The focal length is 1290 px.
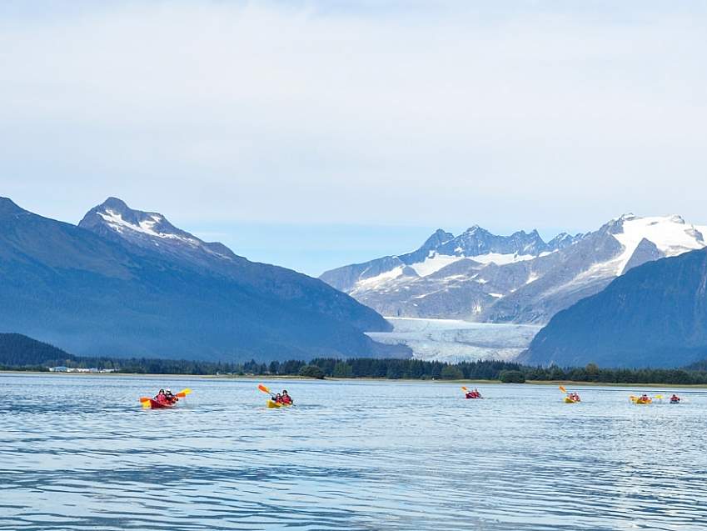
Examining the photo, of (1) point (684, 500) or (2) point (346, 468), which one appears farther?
(2) point (346, 468)

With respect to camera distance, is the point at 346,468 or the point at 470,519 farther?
the point at 346,468

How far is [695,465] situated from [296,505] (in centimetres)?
3193

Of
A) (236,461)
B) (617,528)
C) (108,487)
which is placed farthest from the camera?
(236,461)

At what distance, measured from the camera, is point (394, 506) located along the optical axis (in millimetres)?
56680

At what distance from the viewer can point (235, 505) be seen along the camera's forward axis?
184 feet

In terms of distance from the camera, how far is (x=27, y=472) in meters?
66.1

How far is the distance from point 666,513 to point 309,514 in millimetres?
15792

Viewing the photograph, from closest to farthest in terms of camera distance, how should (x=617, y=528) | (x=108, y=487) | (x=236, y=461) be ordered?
(x=617, y=528)
(x=108, y=487)
(x=236, y=461)

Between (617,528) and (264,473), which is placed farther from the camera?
(264,473)

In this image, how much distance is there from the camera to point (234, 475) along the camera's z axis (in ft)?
221

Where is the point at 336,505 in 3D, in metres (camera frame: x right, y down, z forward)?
(-0.73, 10.51, 56.41)

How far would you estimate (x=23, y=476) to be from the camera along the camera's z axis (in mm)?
64257

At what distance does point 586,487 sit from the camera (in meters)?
65.2

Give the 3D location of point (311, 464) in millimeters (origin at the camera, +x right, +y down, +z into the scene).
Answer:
(-2430, 11389, 73636)

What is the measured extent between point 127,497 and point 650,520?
22.9 meters

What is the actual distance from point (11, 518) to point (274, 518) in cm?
1039

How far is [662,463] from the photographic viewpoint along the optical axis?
261ft

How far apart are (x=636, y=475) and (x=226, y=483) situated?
2330 cm

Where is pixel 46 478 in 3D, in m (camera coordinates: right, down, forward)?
(-15.14, 10.51, 63.47)

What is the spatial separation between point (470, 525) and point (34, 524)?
674 inches

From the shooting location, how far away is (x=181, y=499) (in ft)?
189

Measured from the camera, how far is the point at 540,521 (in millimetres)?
53030
